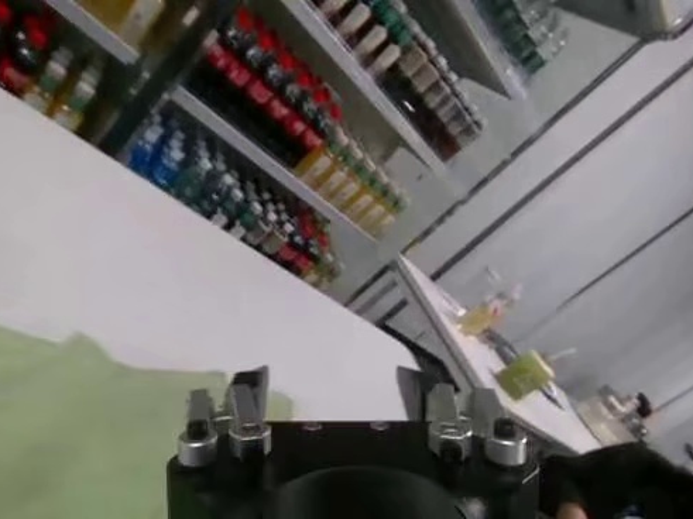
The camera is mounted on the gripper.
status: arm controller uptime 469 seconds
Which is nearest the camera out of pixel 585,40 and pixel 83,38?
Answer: pixel 83,38
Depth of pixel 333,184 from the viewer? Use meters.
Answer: 1.50
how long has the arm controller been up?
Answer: it's been up for 469 seconds.
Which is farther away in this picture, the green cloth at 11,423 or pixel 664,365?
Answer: pixel 664,365
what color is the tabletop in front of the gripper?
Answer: white
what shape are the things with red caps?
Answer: tall and roughly cylindrical
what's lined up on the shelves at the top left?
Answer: bottles of drinks
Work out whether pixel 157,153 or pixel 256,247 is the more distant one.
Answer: pixel 256,247
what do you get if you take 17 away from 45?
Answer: 45 minus 17 is 28.
